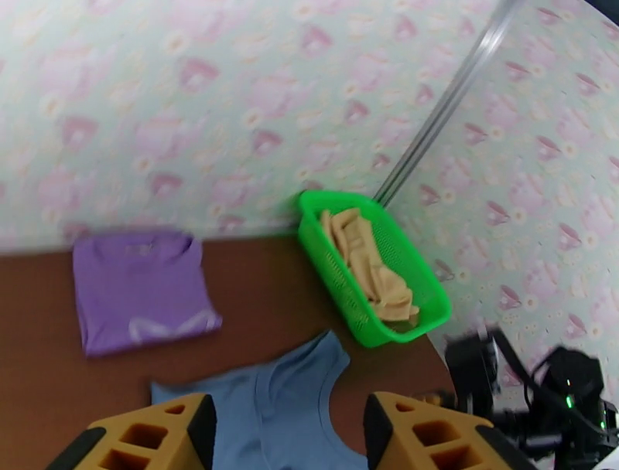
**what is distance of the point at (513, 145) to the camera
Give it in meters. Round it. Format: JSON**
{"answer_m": 0.56}

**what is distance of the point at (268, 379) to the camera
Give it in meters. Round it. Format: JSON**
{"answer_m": 0.46}

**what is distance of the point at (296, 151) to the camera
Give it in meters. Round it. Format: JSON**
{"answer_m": 0.59}

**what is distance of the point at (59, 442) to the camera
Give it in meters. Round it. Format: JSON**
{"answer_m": 0.25}

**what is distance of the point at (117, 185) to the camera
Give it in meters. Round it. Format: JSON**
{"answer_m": 0.46}

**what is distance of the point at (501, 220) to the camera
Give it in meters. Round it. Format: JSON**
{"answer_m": 0.60}

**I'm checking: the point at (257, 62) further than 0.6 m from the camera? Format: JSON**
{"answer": false}

